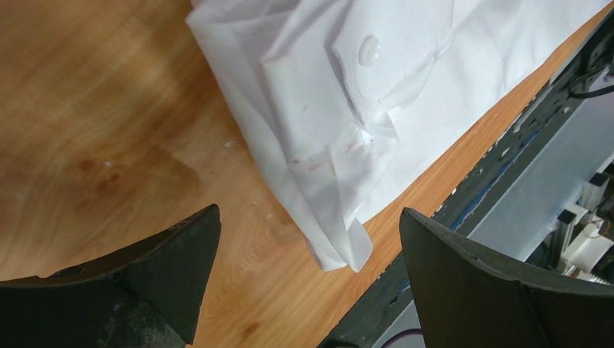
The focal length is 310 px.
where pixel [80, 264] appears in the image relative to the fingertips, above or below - below
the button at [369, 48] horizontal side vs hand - right
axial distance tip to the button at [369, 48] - 1.5 in
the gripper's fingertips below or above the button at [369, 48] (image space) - below
